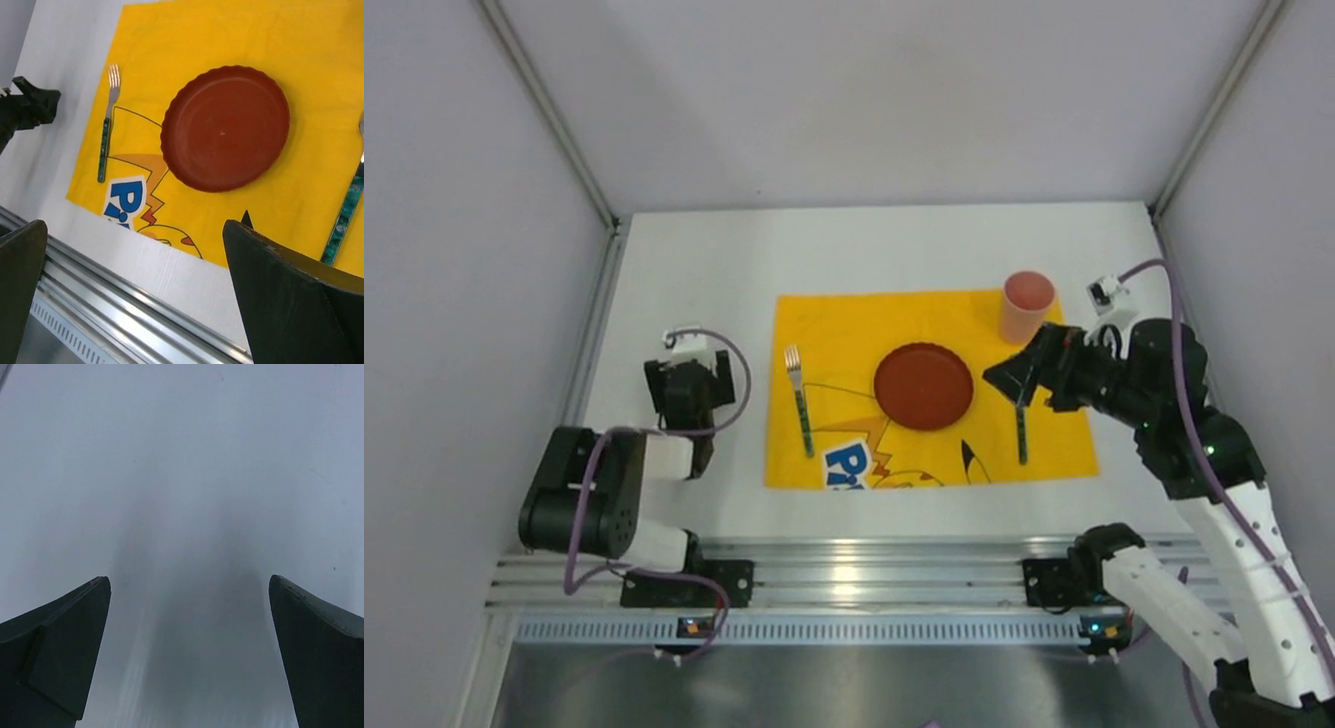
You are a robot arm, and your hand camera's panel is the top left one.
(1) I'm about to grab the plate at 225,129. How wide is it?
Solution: Approx. 175 mm.
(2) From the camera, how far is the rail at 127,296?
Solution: Approx. 462 mm.
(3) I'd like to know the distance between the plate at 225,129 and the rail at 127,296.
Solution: Approx. 290 mm.
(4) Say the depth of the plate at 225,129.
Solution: Approx. 406 mm.
